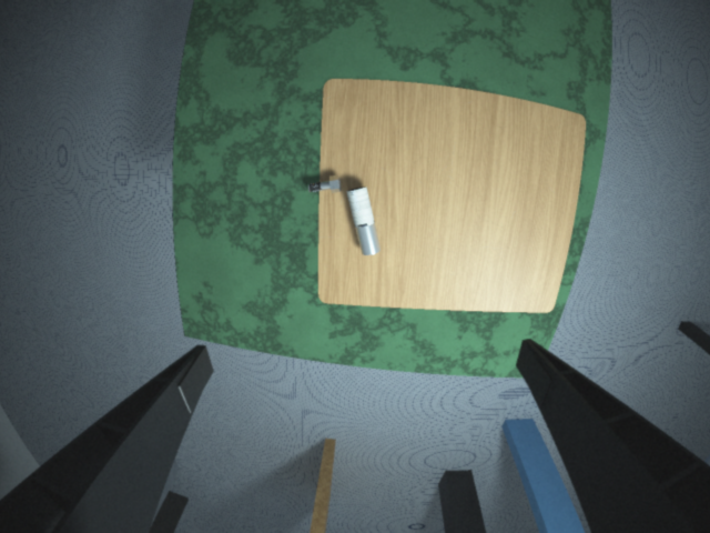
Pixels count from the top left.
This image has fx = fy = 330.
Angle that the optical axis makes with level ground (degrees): 70
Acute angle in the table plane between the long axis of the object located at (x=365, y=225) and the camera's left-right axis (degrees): 76
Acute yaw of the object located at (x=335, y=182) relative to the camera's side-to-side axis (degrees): 8
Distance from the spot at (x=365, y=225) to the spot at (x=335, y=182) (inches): 2
